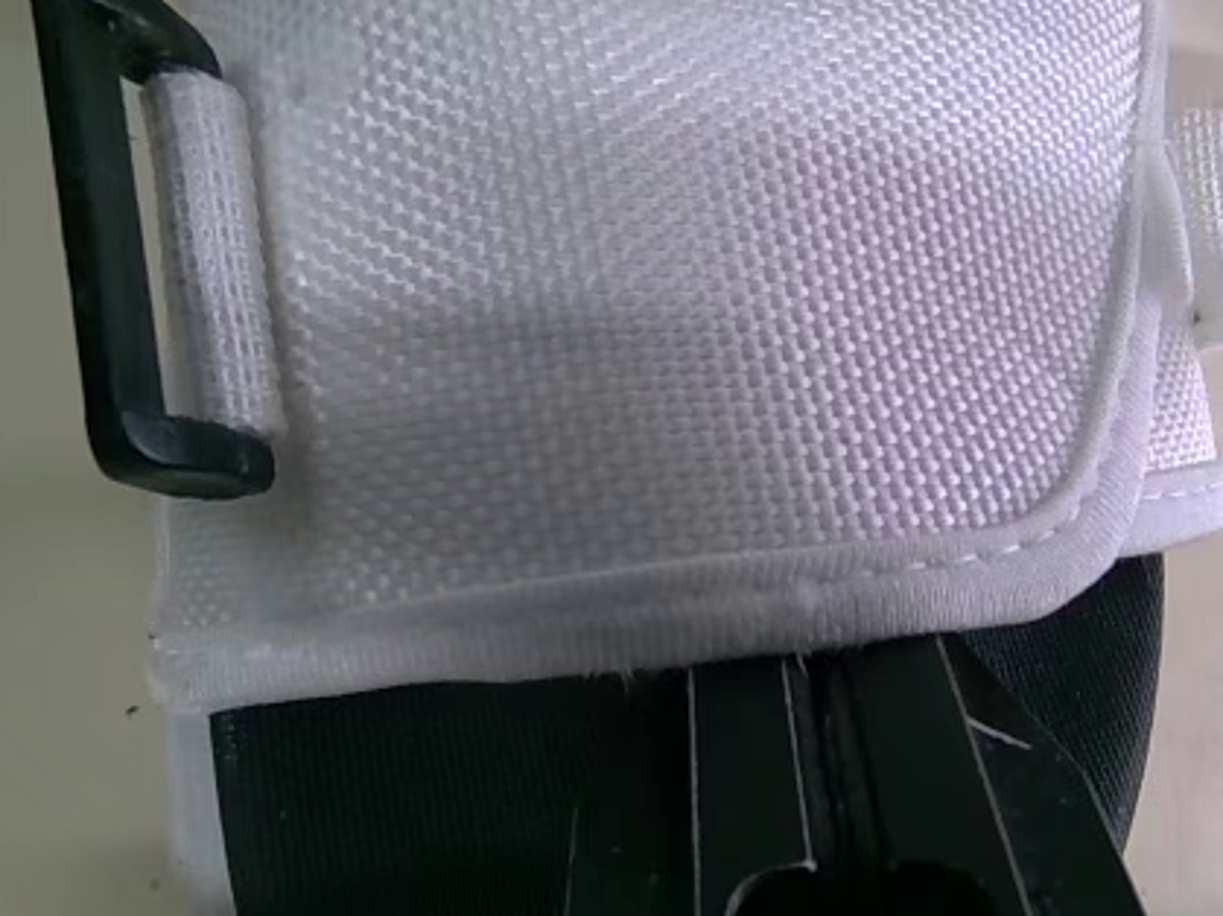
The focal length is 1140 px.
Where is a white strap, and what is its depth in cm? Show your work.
Pixel: (208, 231)
Opposite edges: (191, 74), (233, 424)
Apparent size = √((233 − 191)² + (424 − 74)²) = 353 px
Actual size ≈ 2.4 cm
Distance from the camera = focal length × actual size ÷ apparent size = 1140 × 2.4 ÷ 353 = 7.8 cm
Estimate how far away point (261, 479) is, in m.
0.07
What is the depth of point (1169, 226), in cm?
8.8
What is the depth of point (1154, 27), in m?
0.09
